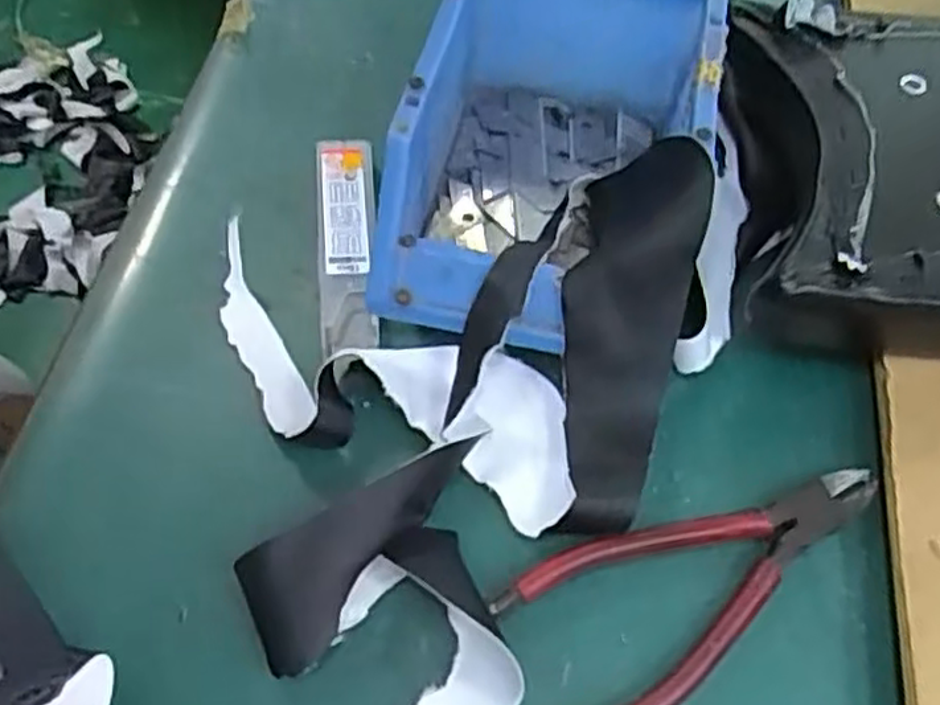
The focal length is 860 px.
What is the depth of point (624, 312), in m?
0.305
